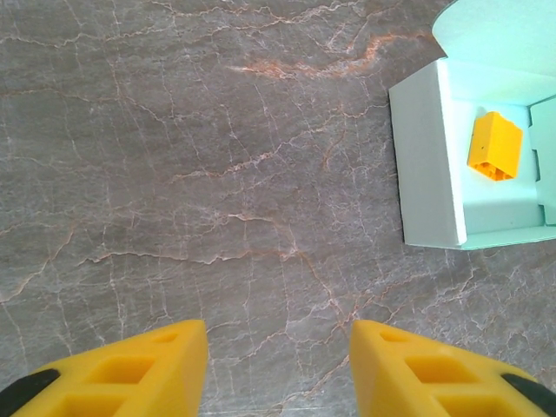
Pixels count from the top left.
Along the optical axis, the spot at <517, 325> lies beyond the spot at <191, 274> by 3.5 in.
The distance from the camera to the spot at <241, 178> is 7.0 in.
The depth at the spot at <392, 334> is 3.2 in.
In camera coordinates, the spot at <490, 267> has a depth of 9.7 in.
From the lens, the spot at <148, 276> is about 6.2 in away.
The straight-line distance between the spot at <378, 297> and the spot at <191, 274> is 4.4 in.
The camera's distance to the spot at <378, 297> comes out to 8.1 in.
